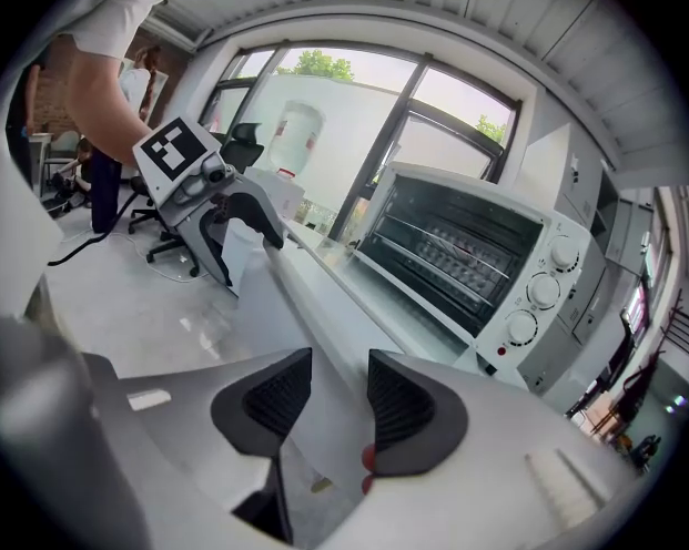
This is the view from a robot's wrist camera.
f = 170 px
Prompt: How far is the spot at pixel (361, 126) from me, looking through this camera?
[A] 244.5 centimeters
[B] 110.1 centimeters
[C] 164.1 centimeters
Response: [B]

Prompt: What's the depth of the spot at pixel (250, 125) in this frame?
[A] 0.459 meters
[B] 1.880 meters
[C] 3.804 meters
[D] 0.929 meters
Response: [D]

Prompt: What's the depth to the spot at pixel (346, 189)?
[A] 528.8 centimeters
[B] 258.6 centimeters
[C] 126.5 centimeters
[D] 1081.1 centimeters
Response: [C]

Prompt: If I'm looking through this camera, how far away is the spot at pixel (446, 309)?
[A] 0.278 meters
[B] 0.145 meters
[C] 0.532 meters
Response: [A]

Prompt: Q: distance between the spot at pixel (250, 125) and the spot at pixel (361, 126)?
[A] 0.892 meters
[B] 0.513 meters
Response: [A]

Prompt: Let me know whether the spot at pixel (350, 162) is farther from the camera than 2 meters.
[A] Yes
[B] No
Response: [B]

